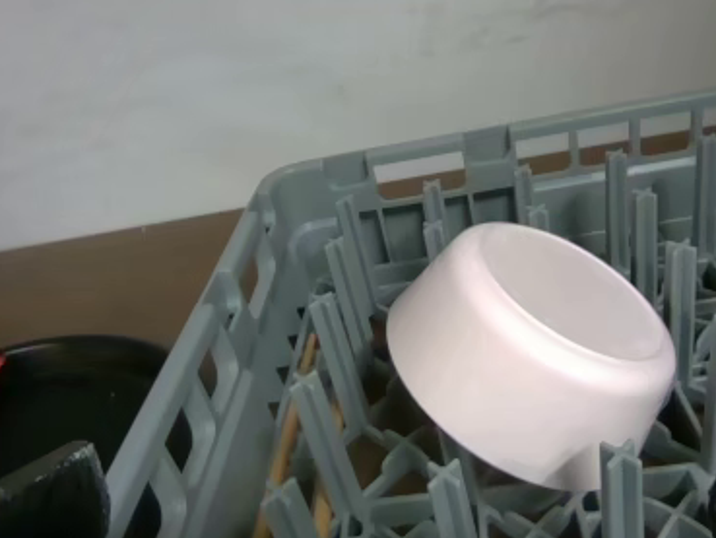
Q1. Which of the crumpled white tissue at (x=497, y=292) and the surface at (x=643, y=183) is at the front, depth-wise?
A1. not in this picture

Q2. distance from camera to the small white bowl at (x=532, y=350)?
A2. 211 millimetres

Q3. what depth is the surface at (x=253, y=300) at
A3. 340 millimetres

